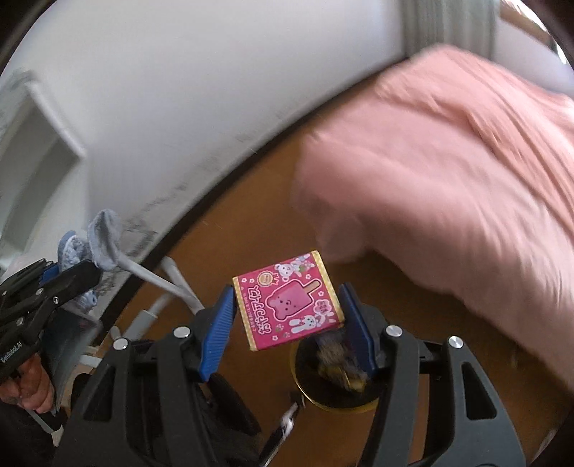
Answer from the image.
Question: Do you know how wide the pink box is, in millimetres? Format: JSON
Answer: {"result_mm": 49}

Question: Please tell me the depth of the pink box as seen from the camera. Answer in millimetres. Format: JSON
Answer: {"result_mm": 108}

